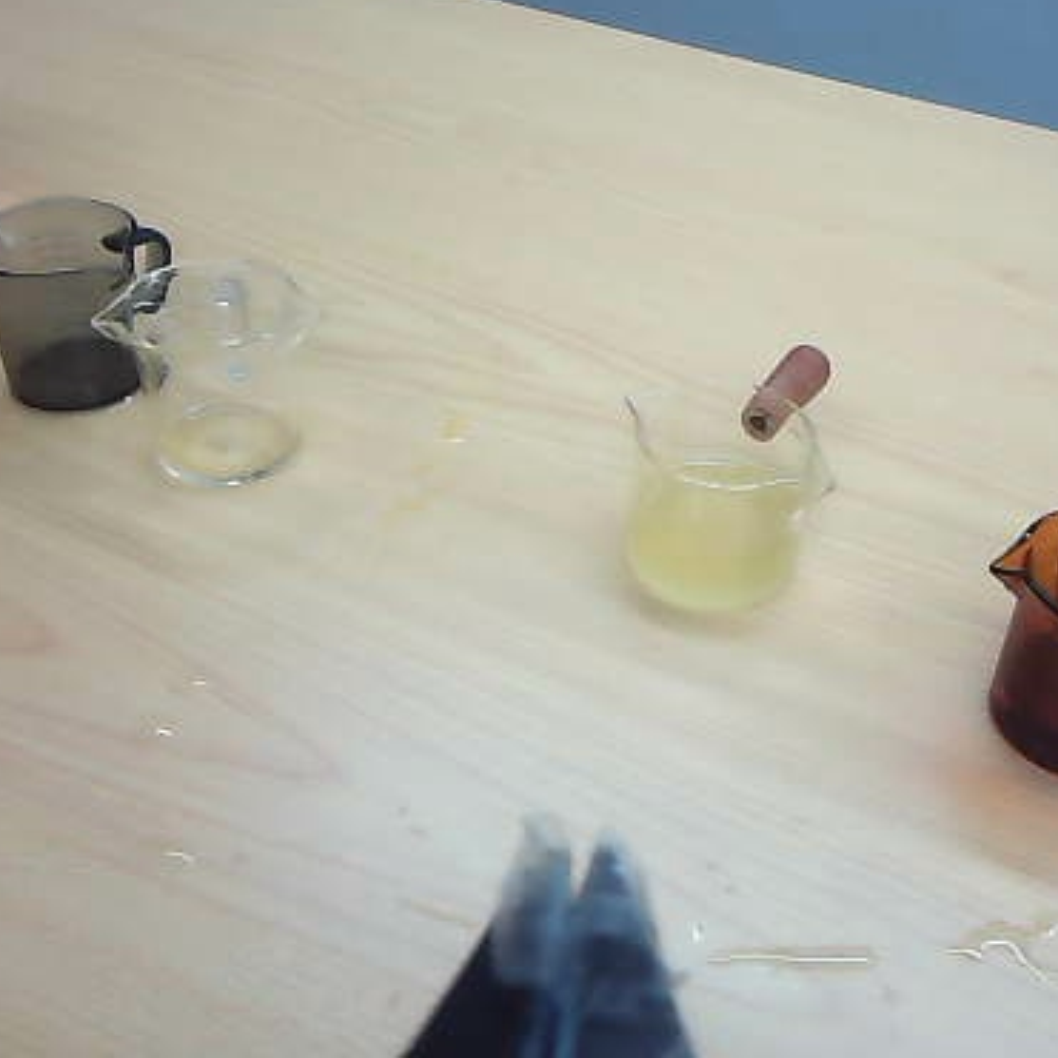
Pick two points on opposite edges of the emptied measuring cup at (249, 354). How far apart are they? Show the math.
Physical span ≈ 7.0 cm
Edge pixels: (157, 398), (314, 323)
Span in the image = √((314 - 157)² + (398 - 323)²) = 174 px
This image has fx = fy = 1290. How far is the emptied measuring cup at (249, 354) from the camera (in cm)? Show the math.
Depth = focal length · physical span / span in the image = 1290 · 7.0 / 174 = 51.9 cm
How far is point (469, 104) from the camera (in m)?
0.740
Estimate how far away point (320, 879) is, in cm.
33.8
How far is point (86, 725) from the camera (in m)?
0.370
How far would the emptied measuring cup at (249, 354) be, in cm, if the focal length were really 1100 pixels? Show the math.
Depth = focal length · physical span / span in the image = 1100 · 7.0 / 174 = 44.3 cm
